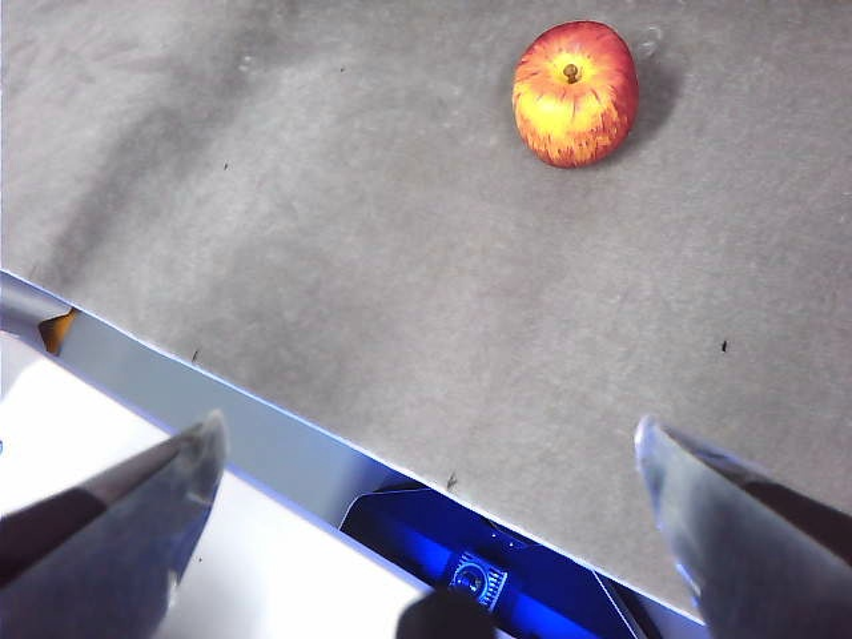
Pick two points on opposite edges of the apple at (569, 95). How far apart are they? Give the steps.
Actual span ≈ 6.6 cm
Edge pixels: (513, 105), (638, 84)
Span in the image = √((638 − 513)² + (105 − 84)²) = 127 px
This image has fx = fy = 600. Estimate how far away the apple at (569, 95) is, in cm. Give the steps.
Depth = focal length × actual span / span in the image = 600 × 6.6 / 127 = 31.2 cm
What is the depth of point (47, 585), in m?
0.077
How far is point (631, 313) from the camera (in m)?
0.330
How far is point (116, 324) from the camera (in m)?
0.475
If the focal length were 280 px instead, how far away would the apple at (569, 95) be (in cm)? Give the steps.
Depth = focal length × actual span / span in the image = 280 × 6.6 / 127 = 14.6 cm
